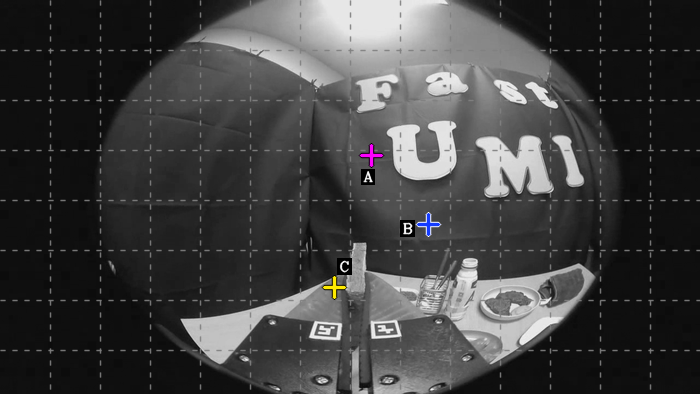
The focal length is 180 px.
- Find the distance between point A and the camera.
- around 82.2 cm
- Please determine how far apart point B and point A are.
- around 44.5 cm
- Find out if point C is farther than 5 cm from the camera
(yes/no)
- yes
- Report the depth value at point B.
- around 67.0 cm
